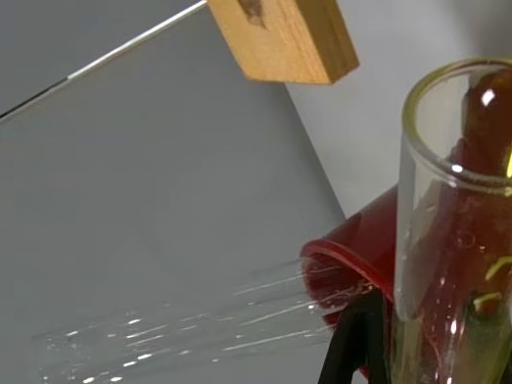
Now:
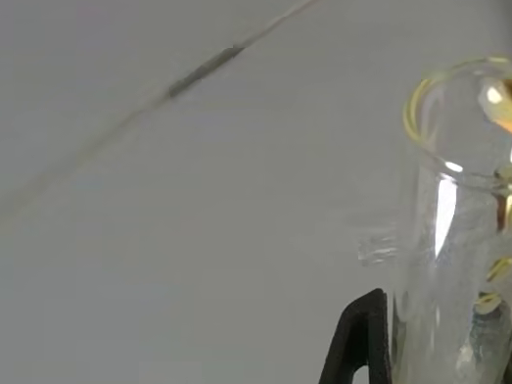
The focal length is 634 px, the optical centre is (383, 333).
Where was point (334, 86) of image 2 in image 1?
[89, 185]
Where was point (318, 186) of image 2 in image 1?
[85, 297]
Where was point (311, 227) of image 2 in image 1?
[82, 345]
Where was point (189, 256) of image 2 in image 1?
out of view
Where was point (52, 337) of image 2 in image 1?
out of view
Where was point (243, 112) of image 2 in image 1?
out of view
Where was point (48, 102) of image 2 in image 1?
out of view
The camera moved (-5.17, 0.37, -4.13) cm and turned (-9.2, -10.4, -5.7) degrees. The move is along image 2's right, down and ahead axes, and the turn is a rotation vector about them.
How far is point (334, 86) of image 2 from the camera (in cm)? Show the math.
Same point in image 1: (89, 185)
Lens distortion: small
With the camera's turn undone = (89, 185) rotated by (9.2, 10.4, 5.7) degrees = (228, 63)
Disparity in x = 228 - 334 = -106 px
Pixels from centre = 228 - 383 = -155 px
Depth = (focal length × move right - pixels from centre × move ahead) / disparity = (634 × (-5.17) - (-155) × (-4.13)) / (-106) = (-3277.78 - 640.15) / (-106) = -3917.93 / (-106) = 37.0 cm
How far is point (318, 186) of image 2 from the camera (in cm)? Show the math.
Same point in image 1: (85, 297)
Lens distortion: small
With the camera's turn undone = (85, 297) rotated by (9.2, 10.4, 5.7) degrees = (220, 176)
Disparity in x = 220 - 318 = -98 px
Pixels from centre = 220 - 383 = -163 px
Depth = (focal length × move right - pixels from centre × move ahead) / disparity = (634 × (-5.17) - (-163) × (-4.13)) / (-98) = (-3277.78 - 673.19) / (-98) = -3950.97 / (-98) = 40.3 cm
